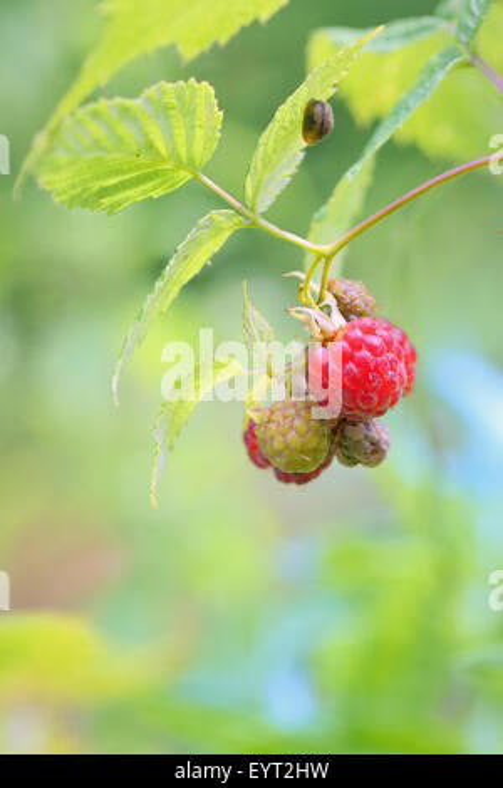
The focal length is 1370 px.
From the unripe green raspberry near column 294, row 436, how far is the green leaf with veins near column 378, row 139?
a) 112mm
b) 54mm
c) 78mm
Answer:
b
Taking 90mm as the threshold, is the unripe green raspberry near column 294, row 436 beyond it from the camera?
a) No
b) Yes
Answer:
b
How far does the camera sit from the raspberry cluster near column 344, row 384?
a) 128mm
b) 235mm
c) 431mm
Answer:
b
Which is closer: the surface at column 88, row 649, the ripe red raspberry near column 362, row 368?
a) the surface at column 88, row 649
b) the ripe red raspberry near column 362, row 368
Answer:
b
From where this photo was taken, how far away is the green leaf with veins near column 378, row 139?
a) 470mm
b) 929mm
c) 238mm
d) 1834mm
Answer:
c
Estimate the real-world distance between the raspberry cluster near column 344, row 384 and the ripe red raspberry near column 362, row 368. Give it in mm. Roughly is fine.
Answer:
5mm.
